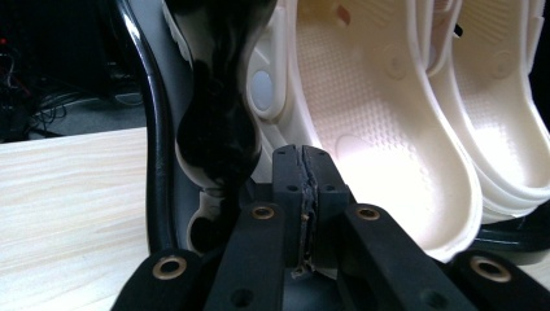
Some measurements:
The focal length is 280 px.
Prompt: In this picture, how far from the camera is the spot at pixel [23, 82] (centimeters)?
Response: approximately 142.8 centimeters

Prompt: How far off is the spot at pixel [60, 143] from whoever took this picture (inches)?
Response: approximately 14.3 inches

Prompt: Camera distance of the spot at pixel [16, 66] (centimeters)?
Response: approximately 141.5 centimeters

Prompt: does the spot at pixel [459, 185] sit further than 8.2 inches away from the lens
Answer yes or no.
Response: no

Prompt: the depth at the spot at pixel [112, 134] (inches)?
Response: approximately 15.4 inches

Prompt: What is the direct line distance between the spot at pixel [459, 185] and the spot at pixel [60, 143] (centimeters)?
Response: approximately 43.3 centimeters

